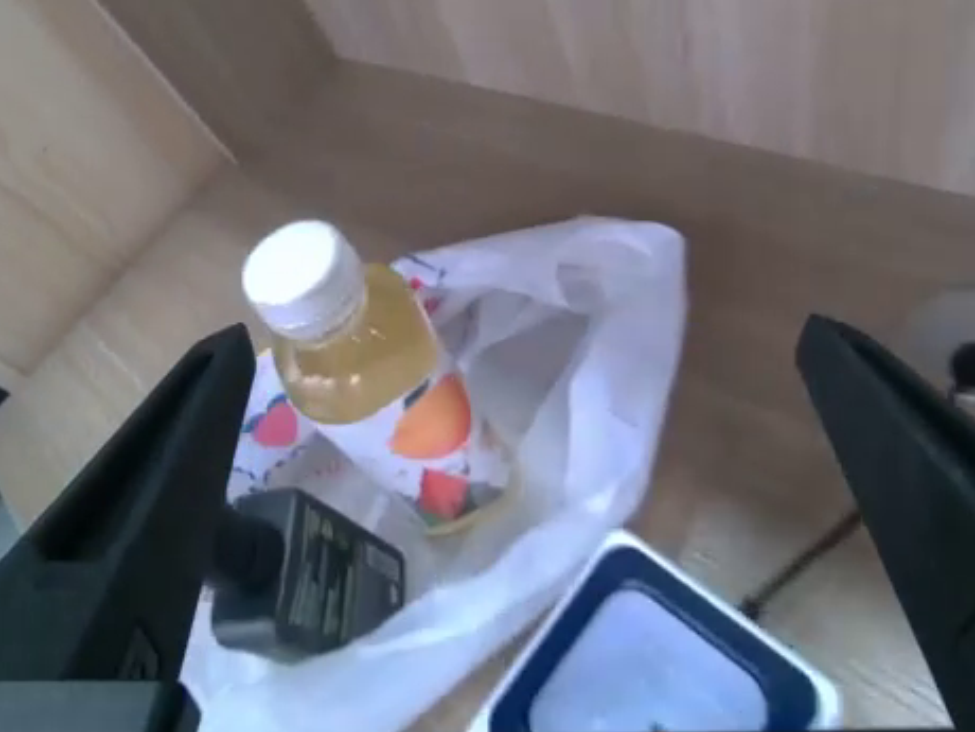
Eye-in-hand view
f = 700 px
Someone directly in front of the camera, looking back at it, wants to face the scanner. Should they turn right or left?
A. left B. right
=> A. left
If you tore the picture into two strips with a vertical tear separating the scanner from the pump bottle at (314,573), which strip would the scanner be on, the left or right strip?
A. left B. right
=> B. right
Is the pump bottle at (314,573) more or less of a hazard to an arm working on the left side of the view than to one on the right?
A. more B. less
=> A. more
